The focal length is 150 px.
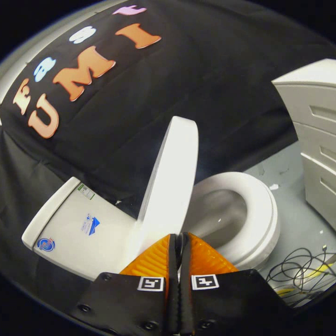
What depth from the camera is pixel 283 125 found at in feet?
2.648

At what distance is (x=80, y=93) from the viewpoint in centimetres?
76.7

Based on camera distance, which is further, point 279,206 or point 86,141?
point 86,141

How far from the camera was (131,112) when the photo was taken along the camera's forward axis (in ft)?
2.788

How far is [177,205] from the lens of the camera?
0.141 metres

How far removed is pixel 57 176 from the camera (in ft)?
3.503

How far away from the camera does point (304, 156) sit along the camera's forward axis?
308 millimetres

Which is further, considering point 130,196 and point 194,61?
point 130,196

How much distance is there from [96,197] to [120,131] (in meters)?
0.558

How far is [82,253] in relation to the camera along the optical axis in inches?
12.72

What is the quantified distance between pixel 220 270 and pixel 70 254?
0.425m

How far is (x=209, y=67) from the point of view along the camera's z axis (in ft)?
2.193

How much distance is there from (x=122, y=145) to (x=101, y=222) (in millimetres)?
650

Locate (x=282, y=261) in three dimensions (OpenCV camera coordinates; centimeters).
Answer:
(39.3, 37.1, 31.3)

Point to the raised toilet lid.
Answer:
(171, 177)

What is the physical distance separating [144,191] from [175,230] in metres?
1.104

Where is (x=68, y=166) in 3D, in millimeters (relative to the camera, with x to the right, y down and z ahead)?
(-848, -22, 1109)

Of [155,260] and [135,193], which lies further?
[135,193]
